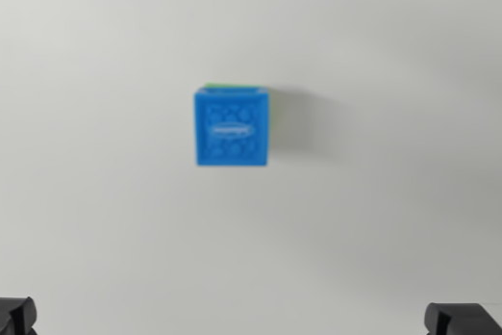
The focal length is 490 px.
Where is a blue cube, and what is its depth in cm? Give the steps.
Position in the image: (231, 115)
Edges: (196, 126), (267, 126)
Apparent span = 267 - 196 = 71 px
Actual span: about 5.2 cm
Depth = focal length * actual span / apparent span = 490 * 5.2 / 71 = 35.9 cm
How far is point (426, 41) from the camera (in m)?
0.435
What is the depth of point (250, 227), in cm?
48.3
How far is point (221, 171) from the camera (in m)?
0.467
